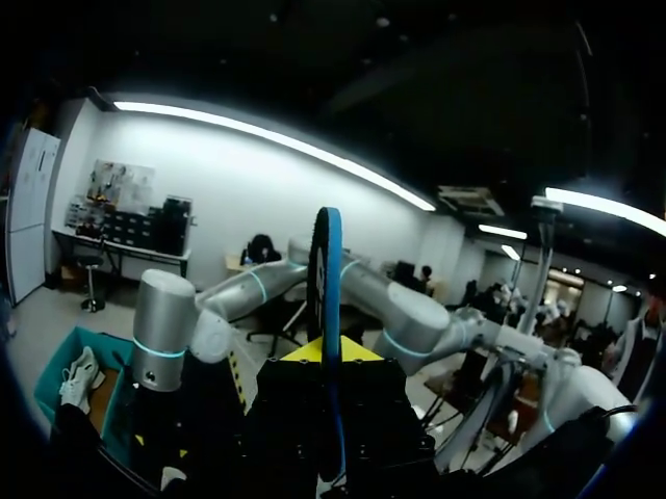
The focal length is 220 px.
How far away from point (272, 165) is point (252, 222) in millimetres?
887

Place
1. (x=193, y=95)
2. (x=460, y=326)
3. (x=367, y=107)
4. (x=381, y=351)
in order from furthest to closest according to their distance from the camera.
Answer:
(x=367, y=107) > (x=193, y=95) > (x=460, y=326) > (x=381, y=351)

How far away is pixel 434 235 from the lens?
4.741 meters

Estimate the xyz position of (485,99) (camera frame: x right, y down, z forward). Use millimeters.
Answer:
(1702, -1754, 1544)

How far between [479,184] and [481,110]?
1.249m

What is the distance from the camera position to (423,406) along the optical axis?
170.9cm

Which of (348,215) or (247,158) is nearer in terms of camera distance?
(247,158)

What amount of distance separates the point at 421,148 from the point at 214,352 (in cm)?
403.4

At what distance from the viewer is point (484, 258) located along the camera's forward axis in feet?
20.694

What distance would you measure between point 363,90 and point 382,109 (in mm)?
970

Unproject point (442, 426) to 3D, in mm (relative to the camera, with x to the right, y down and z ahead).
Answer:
(1024, 1616, 1402)

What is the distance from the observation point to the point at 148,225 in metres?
1.892

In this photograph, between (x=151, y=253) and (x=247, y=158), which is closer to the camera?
(x=151, y=253)

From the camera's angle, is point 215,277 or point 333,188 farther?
point 333,188

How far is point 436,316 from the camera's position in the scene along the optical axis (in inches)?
15.02

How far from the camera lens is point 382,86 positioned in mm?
1671

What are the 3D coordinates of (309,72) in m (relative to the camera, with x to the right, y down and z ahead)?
(-0.301, -2.265, 2.008)

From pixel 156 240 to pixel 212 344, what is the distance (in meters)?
2.527

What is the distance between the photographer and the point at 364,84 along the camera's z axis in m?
1.706

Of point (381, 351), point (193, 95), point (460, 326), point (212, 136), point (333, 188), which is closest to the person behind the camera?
point (381, 351)

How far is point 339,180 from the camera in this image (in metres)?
3.557

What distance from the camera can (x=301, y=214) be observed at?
3.331 metres

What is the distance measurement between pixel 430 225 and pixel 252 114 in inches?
171.73
